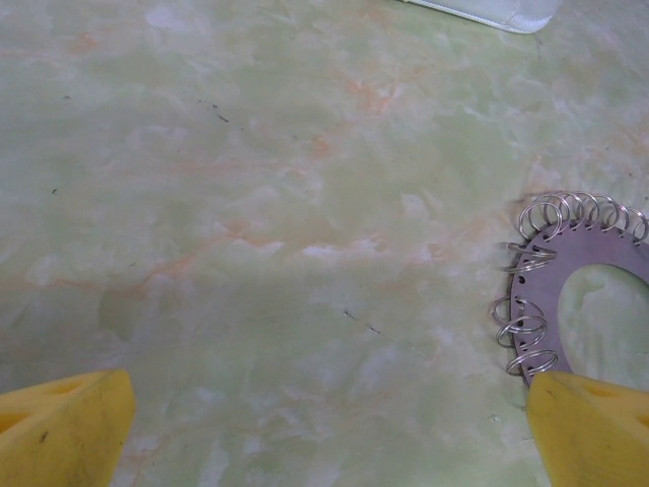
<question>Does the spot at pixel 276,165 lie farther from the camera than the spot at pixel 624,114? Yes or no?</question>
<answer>No</answer>
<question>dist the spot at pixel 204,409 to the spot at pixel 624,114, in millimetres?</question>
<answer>Approx. 344 mm</answer>
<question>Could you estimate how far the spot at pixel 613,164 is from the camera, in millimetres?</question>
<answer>Approx. 265 mm</answer>
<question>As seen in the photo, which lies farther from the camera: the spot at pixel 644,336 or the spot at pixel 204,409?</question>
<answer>The spot at pixel 644,336</answer>
